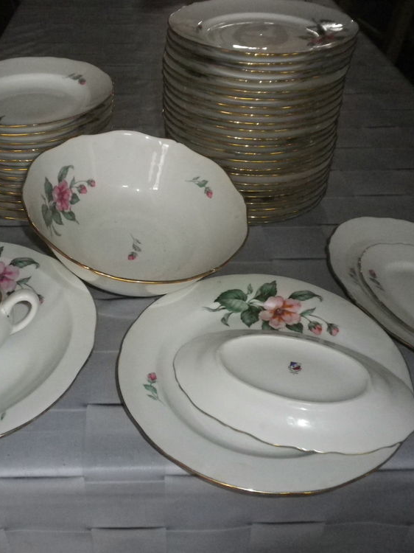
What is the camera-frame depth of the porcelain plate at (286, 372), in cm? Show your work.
Opposite edges: (117, 385), (412, 385)
Actual size across the view ~ 31.6 cm
Size in the image = 412 - 117 = 295 px
Focal length ~ 600 px
Distance = focal length * actual size / size in the image = 600 * 31.6 / 295 = 64.3 cm
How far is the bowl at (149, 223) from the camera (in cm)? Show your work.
Opposite edges: (25, 211), (246, 211)
Actual size across the view ~ 26.7 cm
Size in the image = 246 - 25 = 221 px
Distance = focal length * actual size / size in the image = 600 * 26.7 / 221 = 72.5 cm
